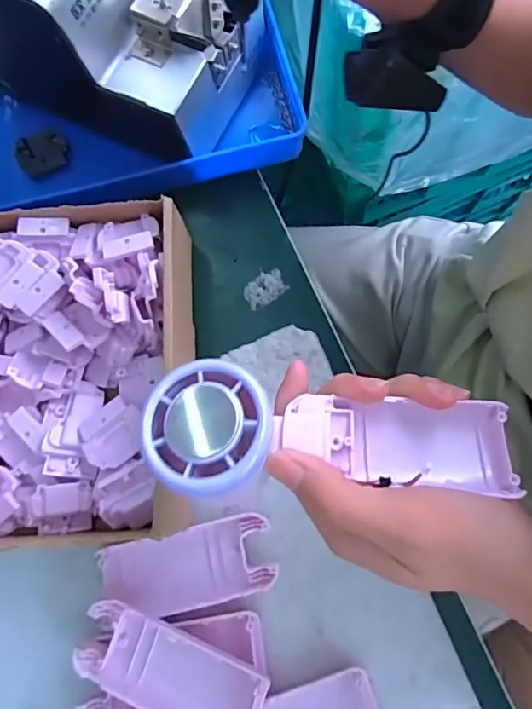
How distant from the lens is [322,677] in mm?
328

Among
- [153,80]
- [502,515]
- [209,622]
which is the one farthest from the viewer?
[209,622]

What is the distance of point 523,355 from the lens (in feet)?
1.085

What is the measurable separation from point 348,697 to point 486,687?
0.085 metres

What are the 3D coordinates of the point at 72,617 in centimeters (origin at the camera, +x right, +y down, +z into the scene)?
(-11.7, 15.2, 35.6)

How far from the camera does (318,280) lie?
1.687 ft

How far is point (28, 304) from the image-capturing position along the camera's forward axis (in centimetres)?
31.6

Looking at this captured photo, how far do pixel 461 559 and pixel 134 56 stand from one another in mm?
325

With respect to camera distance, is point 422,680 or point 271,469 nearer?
point 271,469

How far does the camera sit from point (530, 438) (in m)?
0.389

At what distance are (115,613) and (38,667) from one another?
2.70 inches

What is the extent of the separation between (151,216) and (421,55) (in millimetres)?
190

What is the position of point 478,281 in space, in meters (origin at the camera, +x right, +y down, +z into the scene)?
(0.155, -0.059, 0.362)

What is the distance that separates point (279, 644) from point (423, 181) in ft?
1.525

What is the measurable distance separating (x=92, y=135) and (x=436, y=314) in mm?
345

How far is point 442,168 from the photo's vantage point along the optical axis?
1.808ft

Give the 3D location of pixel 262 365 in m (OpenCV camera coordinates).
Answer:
(-0.002, 0.000, 0.355)

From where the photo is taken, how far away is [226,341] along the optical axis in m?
0.363

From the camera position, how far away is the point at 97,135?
1.252 feet

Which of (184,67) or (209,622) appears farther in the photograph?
(209,622)

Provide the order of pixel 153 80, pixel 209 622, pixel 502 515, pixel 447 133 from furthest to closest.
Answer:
pixel 447 133 → pixel 209 622 → pixel 153 80 → pixel 502 515

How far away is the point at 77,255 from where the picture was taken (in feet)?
1.031

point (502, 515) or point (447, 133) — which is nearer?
point (502, 515)
